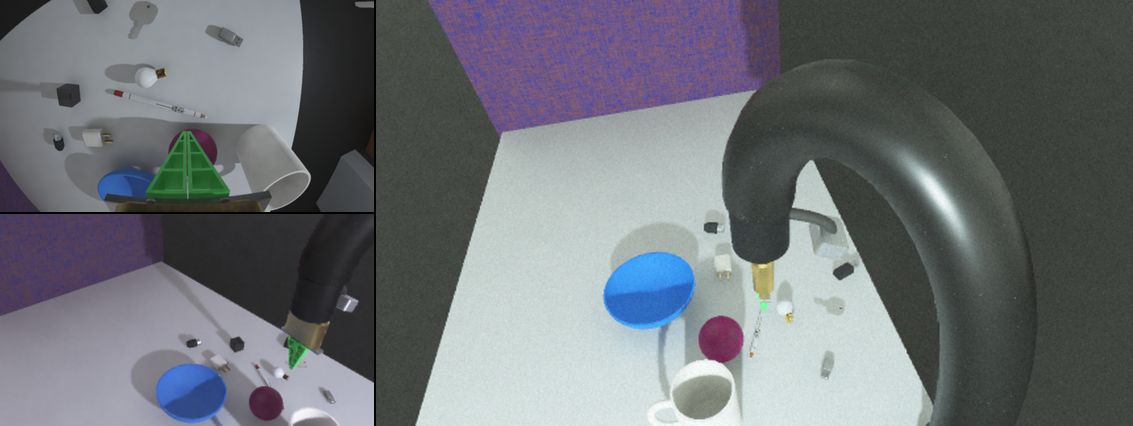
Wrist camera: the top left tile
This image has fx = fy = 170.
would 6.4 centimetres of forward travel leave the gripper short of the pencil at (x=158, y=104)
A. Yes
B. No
A. Yes

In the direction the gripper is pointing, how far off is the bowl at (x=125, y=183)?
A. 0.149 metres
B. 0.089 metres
B. 0.089 metres

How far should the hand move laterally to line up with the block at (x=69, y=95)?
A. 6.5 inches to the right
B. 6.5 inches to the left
B. 6.5 inches to the left

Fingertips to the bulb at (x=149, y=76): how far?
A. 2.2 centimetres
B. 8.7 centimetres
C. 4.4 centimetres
B. 8.7 centimetres

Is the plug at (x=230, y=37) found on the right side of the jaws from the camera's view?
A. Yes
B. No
A. Yes

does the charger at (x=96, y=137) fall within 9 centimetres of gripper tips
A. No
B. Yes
A. No

